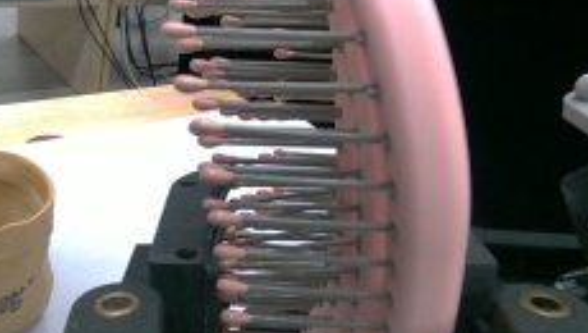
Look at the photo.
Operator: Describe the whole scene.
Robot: A pink hairbrush with grey, ball-tipped bristles stands upright close to the camera. Black mechanical parts with brass-coloured rings are at the bottom, and a tan cup-like container is at the left edge. Behind them are a white surface, a light wooden surface and some dark cables.
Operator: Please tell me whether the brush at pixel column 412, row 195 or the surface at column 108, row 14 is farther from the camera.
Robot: the surface at column 108, row 14
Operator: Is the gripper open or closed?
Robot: It's unclear, because the fingers can't be seen well enough to tell.
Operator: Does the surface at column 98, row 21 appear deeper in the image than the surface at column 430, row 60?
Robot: yes
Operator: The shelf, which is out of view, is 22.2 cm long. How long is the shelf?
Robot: The shelf is 22.2 cm long.
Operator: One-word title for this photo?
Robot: Hairbrush
